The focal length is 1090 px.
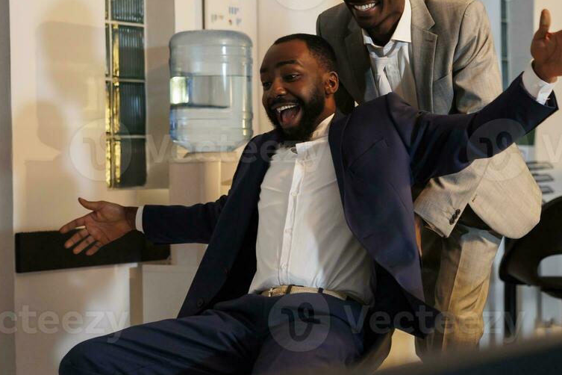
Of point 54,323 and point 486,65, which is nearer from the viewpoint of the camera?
point 486,65

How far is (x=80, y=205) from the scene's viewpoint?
378cm

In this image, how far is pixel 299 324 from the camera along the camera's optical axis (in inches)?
94.6

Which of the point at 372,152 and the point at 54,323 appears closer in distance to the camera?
the point at 372,152

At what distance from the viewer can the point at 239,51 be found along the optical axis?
13.9 ft

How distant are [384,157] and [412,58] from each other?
0.44 metres

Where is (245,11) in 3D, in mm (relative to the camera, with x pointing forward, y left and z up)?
(4298, 137, 692)

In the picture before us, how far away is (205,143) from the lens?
4095 mm

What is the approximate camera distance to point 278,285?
8.36ft

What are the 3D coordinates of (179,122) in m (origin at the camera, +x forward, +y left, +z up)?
(4.02, 0.37, 0.24)

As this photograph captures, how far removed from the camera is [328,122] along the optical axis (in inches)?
107

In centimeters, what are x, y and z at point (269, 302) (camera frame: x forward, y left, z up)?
(249, 3, -26)

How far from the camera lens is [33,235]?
3.55m

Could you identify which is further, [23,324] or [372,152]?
[23,324]

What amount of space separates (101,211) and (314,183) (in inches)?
24.2

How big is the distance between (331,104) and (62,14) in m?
1.33

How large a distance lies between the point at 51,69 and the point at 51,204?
0.44 metres

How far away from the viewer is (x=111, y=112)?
12.9ft

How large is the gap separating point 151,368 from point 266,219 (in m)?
0.48

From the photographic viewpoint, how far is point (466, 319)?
111 inches
